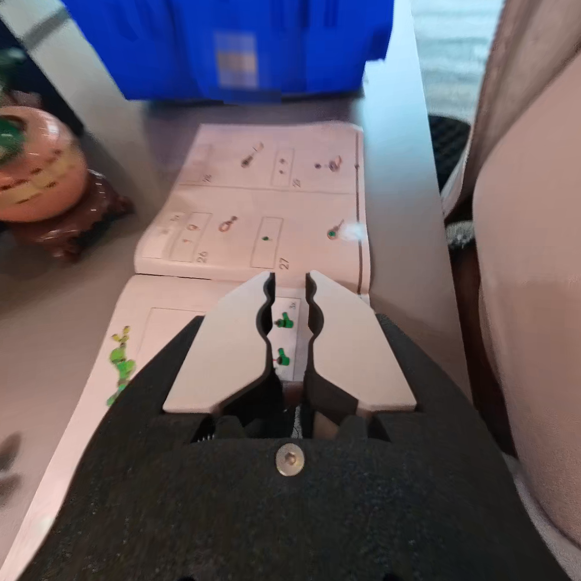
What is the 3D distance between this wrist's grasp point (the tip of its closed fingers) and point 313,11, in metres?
0.24

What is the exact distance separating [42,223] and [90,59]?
0.35 meters

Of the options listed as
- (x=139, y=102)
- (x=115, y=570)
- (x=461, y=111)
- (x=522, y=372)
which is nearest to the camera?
(x=115, y=570)

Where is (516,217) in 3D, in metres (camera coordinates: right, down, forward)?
(0.129, -0.042, 0.139)

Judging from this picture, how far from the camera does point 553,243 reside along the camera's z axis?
0.12 m

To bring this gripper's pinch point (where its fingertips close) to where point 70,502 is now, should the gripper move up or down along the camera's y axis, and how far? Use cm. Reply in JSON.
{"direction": "down", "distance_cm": 5.0}

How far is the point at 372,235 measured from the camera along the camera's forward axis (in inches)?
7.76

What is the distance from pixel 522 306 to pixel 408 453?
12.9 cm

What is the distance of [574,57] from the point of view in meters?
0.13

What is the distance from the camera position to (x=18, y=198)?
147 mm

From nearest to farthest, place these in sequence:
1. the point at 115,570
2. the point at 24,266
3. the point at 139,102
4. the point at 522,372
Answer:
1. the point at 115,570
2. the point at 522,372
3. the point at 24,266
4. the point at 139,102

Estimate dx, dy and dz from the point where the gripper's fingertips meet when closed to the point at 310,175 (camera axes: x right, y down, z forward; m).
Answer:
(0.019, -0.100, 0.086)

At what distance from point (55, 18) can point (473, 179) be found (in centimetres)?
70.9

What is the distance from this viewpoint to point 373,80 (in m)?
0.30

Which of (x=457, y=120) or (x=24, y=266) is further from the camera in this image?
(x=457, y=120)

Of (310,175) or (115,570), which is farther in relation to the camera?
(310,175)

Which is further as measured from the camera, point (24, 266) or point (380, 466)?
point (24, 266)

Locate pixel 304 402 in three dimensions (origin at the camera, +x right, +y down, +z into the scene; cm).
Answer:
(0.8, 6.6, 14.3)

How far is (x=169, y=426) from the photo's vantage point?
0.06 m

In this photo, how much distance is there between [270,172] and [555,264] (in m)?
0.21

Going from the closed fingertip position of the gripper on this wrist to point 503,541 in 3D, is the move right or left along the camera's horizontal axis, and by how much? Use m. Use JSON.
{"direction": "right", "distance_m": 0.034}

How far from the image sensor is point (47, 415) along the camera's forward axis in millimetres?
145

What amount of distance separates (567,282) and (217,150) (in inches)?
11.09

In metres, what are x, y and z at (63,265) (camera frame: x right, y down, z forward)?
(-0.180, -0.020, 0.193)

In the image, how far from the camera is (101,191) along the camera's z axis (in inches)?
7.71

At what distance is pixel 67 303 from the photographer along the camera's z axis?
0.586ft

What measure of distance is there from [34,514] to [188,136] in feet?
1.03
